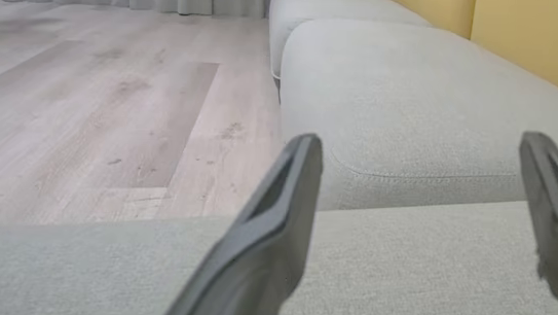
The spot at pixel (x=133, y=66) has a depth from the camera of 2234 millimeters.
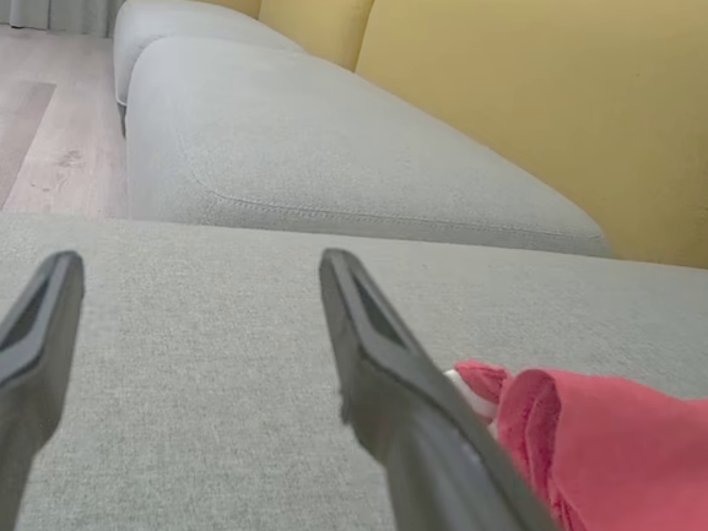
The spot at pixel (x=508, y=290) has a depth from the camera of 458 millimeters.
